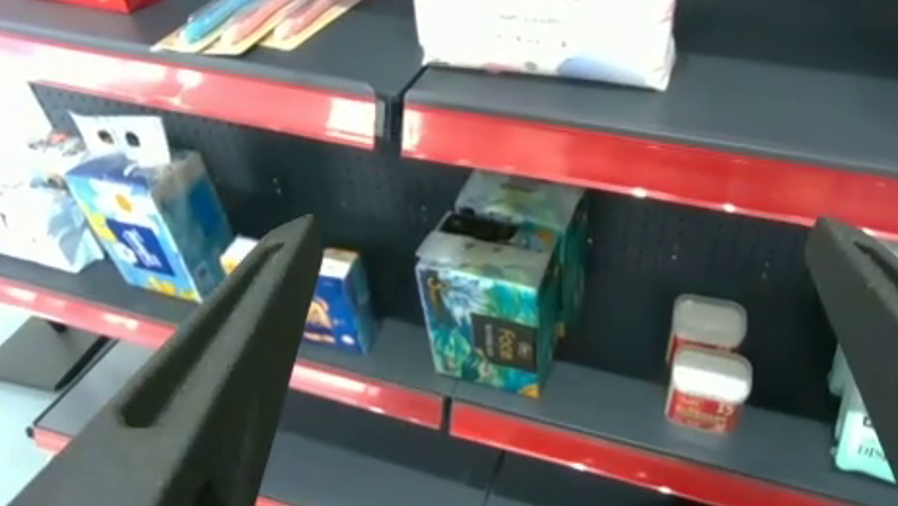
**Question:** To push the teal box seen at x=152, y=207 off the nearer of the photo's left and right edges, which side of it do I poke, left or right?
Options: right | left
**Answer:** right

**Question:** In which direction, right or left, would the teal box seen at x=152, y=207 travel across the frame if it were taken away from the middle?
Options: right | left
**Answer:** left

